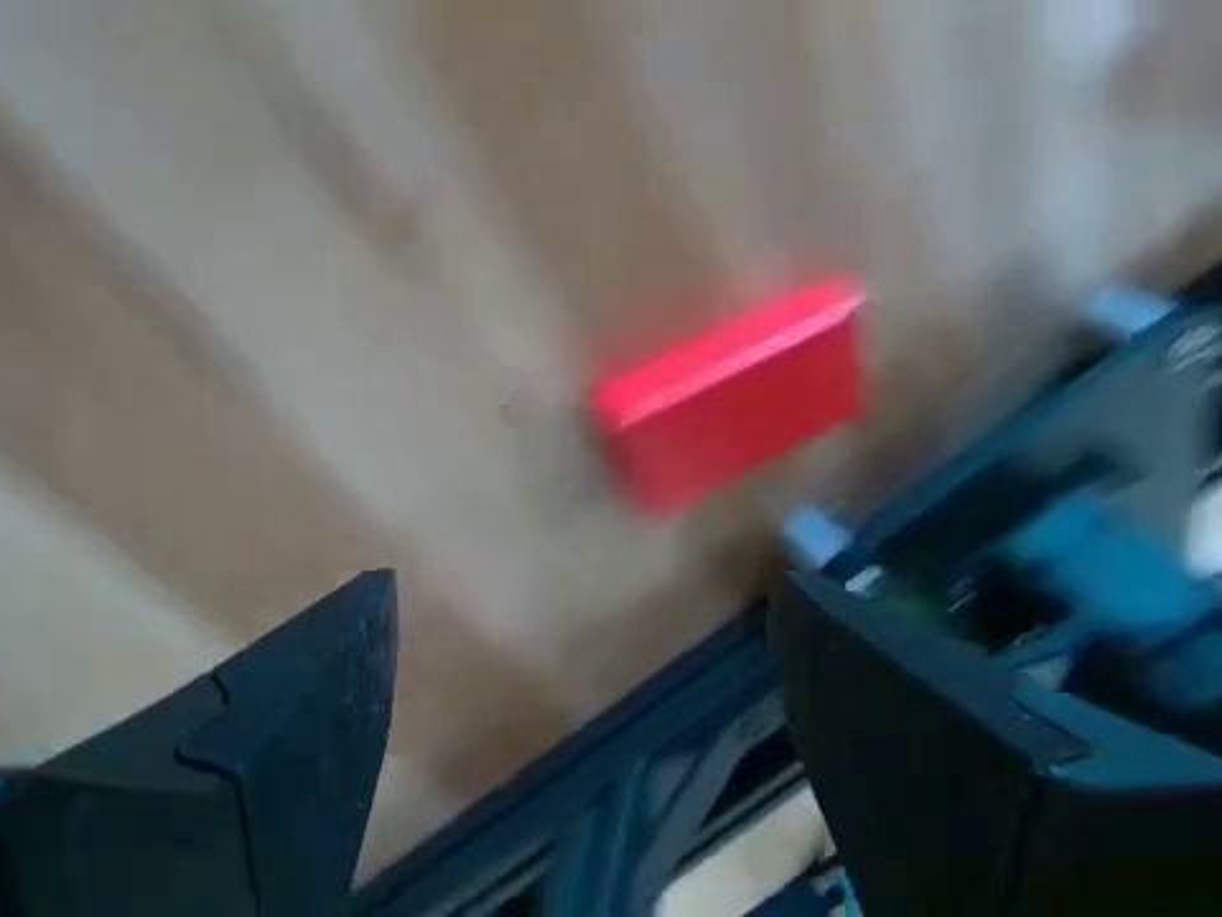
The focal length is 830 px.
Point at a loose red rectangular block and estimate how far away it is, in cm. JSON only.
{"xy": [734, 390], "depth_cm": 18.1}
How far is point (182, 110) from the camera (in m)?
0.126
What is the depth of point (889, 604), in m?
0.219
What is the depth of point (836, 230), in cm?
18.6
